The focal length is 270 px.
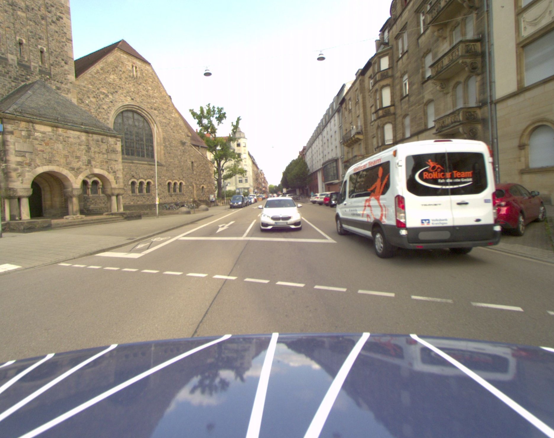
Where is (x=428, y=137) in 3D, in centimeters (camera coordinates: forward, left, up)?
(1974, -1135, 612)

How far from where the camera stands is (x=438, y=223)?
435 centimetres

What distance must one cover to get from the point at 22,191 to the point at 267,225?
1520 cm

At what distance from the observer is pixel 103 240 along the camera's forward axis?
11.9 metres

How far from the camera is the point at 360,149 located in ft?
114

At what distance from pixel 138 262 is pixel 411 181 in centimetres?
749

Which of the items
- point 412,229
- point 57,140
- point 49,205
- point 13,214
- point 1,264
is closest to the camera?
point 412,229

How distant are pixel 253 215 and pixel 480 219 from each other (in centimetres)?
1888

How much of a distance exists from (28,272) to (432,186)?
406 inches

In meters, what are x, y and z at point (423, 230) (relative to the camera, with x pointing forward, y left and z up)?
(4.45, -2.41, -0.18)

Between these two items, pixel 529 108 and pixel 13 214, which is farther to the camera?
pixel 13 214

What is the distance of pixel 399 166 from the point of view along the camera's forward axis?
16.3 ft

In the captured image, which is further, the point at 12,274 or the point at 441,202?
the point at 12,274

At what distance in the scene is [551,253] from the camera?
6.10 m

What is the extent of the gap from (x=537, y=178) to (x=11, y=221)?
27.0 meters

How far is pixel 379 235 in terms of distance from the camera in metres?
6.08

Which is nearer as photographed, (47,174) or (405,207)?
(405,207)

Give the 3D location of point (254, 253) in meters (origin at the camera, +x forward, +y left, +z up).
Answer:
(8.00, 0.66, -1.01)

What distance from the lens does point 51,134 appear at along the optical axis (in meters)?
16.7

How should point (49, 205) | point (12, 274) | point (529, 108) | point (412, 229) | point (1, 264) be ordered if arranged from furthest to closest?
point (49, 205), point (529, 108), point (1, 264), point (12, 274), point (412, 229)

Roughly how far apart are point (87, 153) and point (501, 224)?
2280cm

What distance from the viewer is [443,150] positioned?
4323mm

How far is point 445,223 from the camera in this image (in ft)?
14.2
